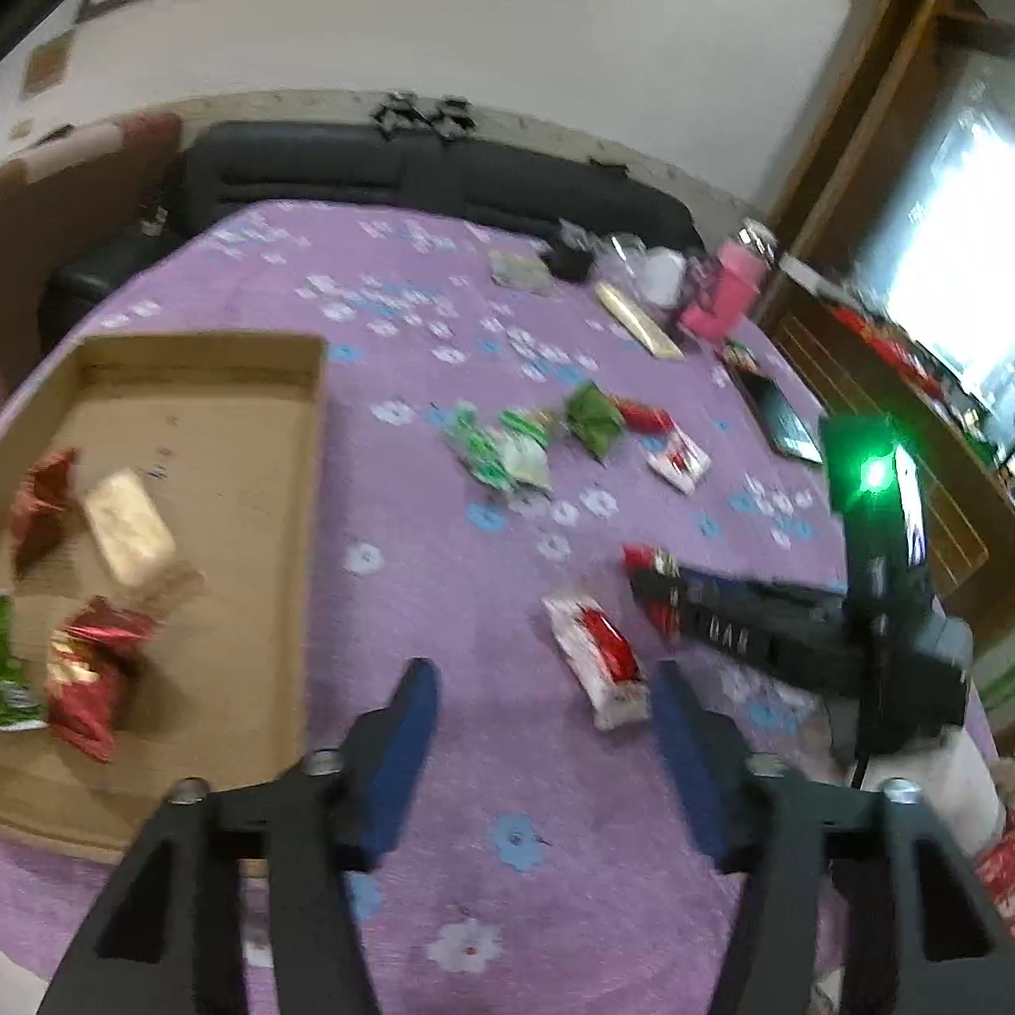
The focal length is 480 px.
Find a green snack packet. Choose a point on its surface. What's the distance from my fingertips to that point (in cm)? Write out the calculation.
Where the fingertips would meet: pixel (541, 668), depth ≈ 13.1 cm
Green snack packet: pixel (596, 420), depth ≈ 34.0 cm
Ahead = object depth - fingertip depth = 34.0 - 13.1 = 20.9 cm
Right of the fingertips ≈ 3.9 cm
Down from the fingertips ≈ -12.3 cm
Total distance = √(ahead² + right² + down²) = √(20.9² + 3.9² + (-12.3)²) = 24.6 cm
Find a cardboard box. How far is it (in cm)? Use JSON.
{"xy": [211, 413], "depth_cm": 24.6}
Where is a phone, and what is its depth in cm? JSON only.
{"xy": [779, 420], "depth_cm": 49.6}
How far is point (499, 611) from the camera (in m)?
0.237
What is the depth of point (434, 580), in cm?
23.7
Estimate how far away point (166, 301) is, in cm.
30.3
